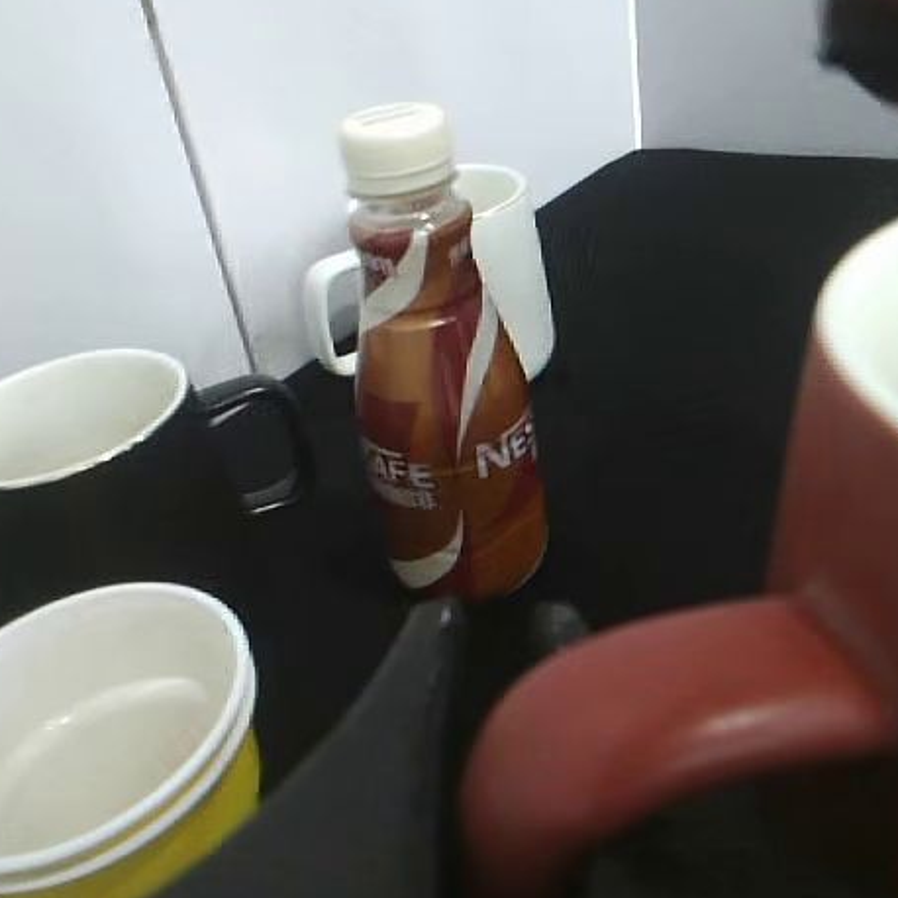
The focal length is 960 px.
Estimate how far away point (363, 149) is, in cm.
26.5
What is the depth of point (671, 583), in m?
0.326
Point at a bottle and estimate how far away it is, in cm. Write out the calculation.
Pixel: (444, 412)
Opposite edges: (390, 105), (477, 599)
Size in the image = √((477 − 390)² + (599 − 105)²) = 502 px
Real size ≈ 16.0 cm
Distance = focal length × real size / size in the image = 960 × 16.0 / 502 = 30.6 cm
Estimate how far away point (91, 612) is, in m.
0.231
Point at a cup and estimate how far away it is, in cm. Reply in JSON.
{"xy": [497, 191], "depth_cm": 46.0}
